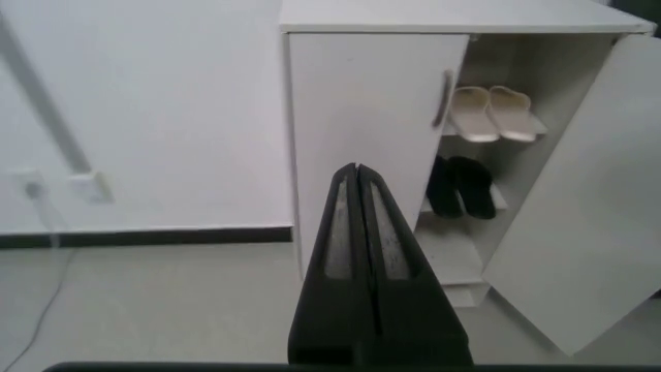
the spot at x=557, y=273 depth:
64.6 centimeters
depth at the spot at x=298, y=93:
45.0 centimeters
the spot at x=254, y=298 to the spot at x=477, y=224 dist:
62.0 centimeters
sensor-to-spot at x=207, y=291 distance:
93.0 centimeters
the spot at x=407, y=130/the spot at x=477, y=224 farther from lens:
the spot at x=477, y=224
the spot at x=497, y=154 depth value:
76.9 centimeters
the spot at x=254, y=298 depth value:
92.0 centimeters
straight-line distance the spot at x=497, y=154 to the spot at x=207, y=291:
81.8 centimeters
